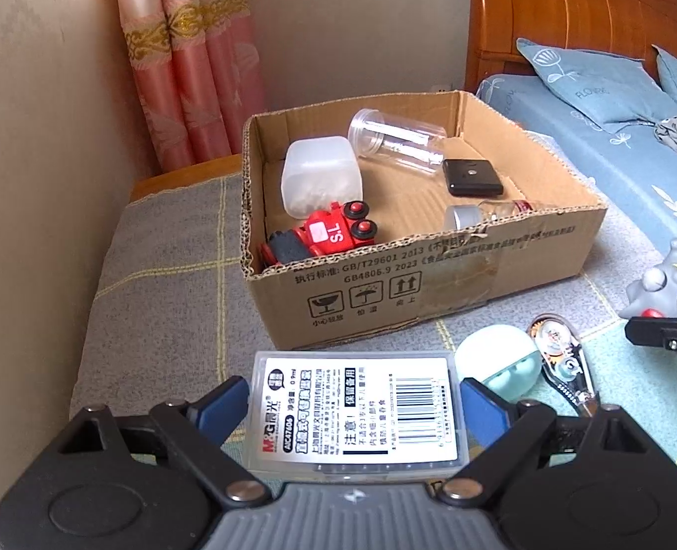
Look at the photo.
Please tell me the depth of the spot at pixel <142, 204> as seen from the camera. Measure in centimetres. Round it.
38 centimetres
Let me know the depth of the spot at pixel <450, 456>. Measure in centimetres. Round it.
12 centimetres
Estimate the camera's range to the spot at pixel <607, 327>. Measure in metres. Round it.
0.23 metres
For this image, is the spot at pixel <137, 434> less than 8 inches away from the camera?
yep
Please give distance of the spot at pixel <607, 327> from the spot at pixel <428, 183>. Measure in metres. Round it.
0.21 metres
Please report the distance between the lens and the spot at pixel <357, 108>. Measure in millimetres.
377 millimetres
